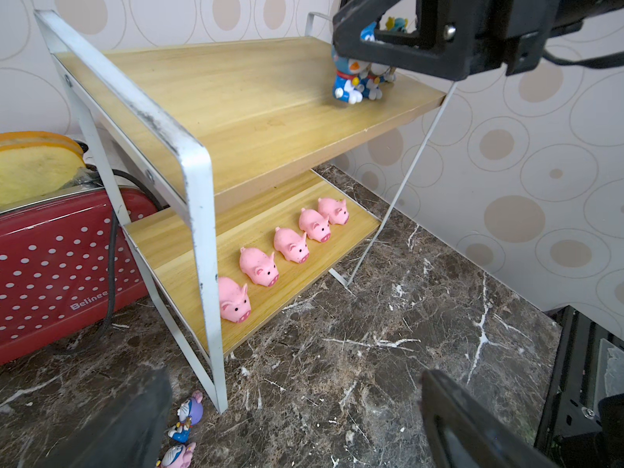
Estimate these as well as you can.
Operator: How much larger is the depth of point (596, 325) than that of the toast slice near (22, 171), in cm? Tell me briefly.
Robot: Around 31.9 cm deeper.
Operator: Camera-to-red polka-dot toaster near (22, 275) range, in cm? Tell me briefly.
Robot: Roughly 26.7 cm from the viewpoint.
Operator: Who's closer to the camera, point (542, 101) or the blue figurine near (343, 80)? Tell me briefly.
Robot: The blue figurine near (343, 80) is in front.
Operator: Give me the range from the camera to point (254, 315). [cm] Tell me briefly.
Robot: I'd estimate 26.7 cm.
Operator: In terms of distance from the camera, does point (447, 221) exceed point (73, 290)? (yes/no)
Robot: Yes.
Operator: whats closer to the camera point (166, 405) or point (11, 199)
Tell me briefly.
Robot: Point (166, 405) is nearer the lens.
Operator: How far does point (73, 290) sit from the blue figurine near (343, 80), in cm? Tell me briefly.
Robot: My estimate is 39.5 cm.
